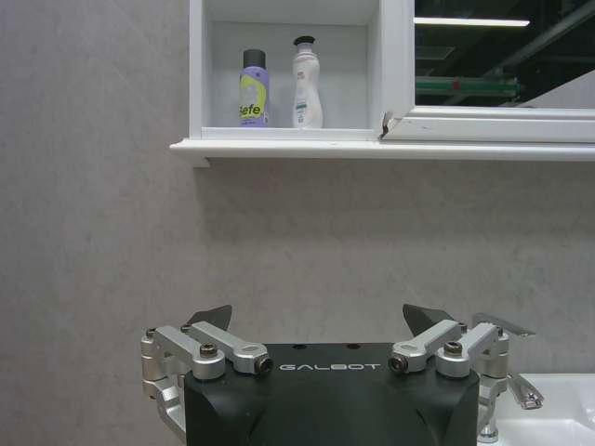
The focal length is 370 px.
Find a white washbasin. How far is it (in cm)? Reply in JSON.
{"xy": [564, 422], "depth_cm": 60.7}
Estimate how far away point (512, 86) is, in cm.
57.5
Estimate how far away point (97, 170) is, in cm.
61.5
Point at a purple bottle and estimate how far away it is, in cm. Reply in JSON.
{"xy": [255, 74], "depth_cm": 53.6}
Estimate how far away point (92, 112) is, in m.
0.61
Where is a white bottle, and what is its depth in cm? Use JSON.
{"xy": [307, 65], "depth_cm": 54.6}
